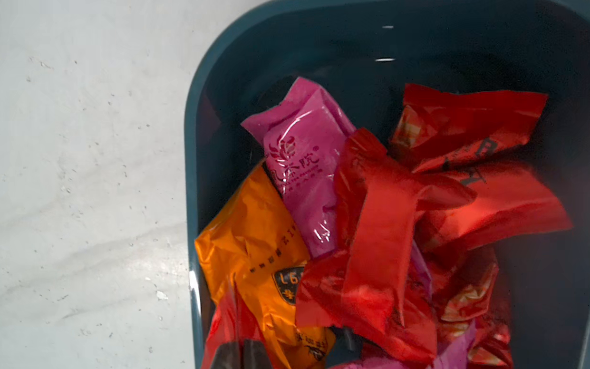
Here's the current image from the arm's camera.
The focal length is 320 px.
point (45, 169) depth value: 212 mm
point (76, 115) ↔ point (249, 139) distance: 126 mm
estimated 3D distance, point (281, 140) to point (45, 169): 186 mm
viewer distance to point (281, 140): 162 mm
